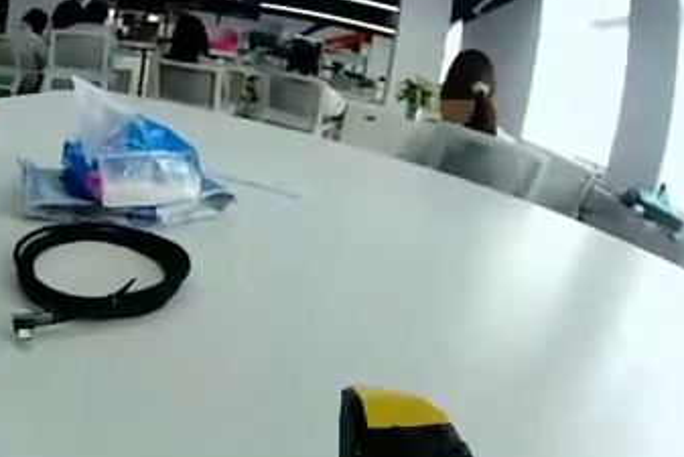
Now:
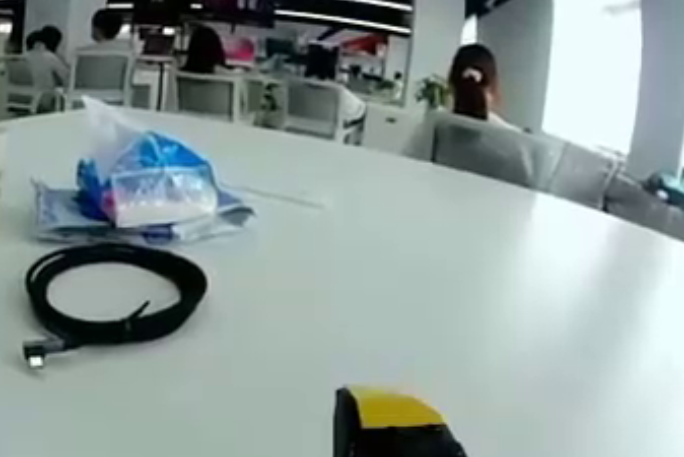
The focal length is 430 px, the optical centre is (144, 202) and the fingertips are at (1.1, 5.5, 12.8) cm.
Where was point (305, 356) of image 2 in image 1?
[288, 343]
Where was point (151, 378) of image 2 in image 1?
[138, 355]
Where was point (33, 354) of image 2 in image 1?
[22, 326]
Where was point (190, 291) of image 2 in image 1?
[174, 271]
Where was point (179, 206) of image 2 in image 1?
[164, 189]
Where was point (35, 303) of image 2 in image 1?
[23, 277]
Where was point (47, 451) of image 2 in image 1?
[38, 425]
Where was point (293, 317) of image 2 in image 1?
[274, 302]
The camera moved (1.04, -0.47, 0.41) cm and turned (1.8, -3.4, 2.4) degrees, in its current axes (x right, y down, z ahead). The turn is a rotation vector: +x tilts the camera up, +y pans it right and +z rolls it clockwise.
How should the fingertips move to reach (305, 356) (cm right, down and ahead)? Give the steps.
In image 1: (288, 343)
Lens distortion: too large to triangulate
Estimated depth ≈ 24.8 cm
Right of the camera ≈ 10.3 cm
Down from the camera ≈ 9.8 cm
Offset = (right, down, depth) − fingertips = (10.3, 9.8, 24.8) − (1.1, 5.5, 12.8) = (9.2, 4.3, 12.0) cm
Between the fingers? no
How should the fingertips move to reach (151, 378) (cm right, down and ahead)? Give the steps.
In image 1: (138, 355)
Lens distortion: small
Corrected for the turn = (138, 355) rotated by (-1.8, 3.4, -2.4) degrees = (170, 370)
Disparity in x = 170 − 151 = 19 px
Pixels from centre = 170 − 144 = 26 px
Depth = (focal length × move right − pixels from centre × move ahead) ÷ disparity = (430 × 1.04 − 26 × 0.41) ÷ 19 = (447.2 − 10.66) ÷ 19 = 436.54 ÷ 19 = 23.0 cm
Right of the camera ≈ 0.4 cm
Down from the camera ≈ 10.0 cm
Offset = (right, down, depth) − fingertips = (0.4, 10.0, 23.0) − (1.1, 5.5, 12.8) = (-0.7, 4.5, 10.2) cm
Between the fingers? no
